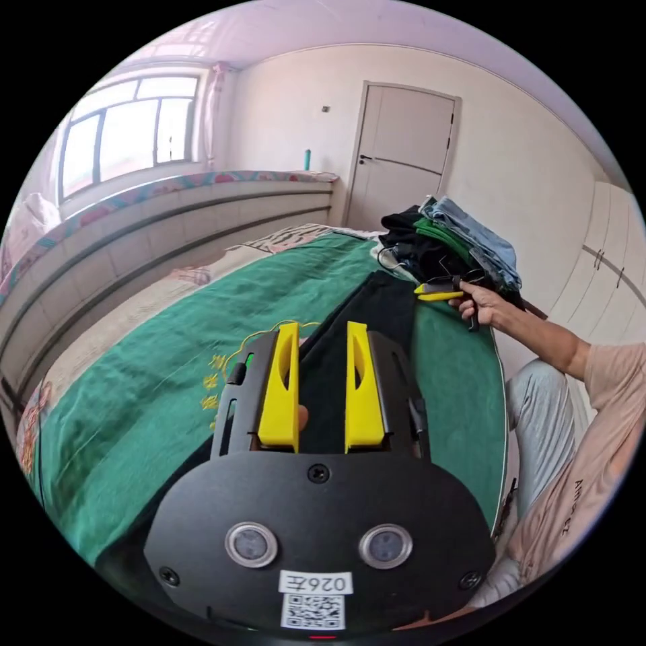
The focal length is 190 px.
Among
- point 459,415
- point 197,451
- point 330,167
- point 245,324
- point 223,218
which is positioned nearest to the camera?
point 197,451

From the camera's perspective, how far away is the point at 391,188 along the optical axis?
2.242 meters

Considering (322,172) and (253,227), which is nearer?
(253,227)

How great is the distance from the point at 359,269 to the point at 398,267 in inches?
7.54

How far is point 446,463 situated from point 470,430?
104 mm

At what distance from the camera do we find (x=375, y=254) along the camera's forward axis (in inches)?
33.99

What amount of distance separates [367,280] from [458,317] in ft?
1.207

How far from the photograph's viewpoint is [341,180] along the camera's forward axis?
2428 mm

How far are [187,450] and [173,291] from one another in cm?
55.2

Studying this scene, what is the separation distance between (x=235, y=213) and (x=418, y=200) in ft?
8.020

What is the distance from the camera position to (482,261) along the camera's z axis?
49.7 centimetres

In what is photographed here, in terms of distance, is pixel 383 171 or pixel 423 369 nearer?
pixel 423 369

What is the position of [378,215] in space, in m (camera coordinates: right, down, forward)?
(0.822, -1.728, 2.531)

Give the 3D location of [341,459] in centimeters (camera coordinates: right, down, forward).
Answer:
(0.5, 4.1, 5.1)

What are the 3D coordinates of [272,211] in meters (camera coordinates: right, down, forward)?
(-0.556, -1.254, 1.760)

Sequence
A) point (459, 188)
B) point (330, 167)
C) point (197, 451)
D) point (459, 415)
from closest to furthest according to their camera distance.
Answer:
point (197, 451) < point (459, 415) < point (459, 188) < point (330, 167)

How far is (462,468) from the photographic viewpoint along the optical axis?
247mm

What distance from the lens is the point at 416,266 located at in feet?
2.242

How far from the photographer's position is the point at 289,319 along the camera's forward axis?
475mm

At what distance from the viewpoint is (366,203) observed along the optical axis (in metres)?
2.506

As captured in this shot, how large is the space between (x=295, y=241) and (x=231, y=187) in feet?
3.174

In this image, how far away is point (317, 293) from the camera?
0.588 m

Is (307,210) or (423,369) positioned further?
(307,210)
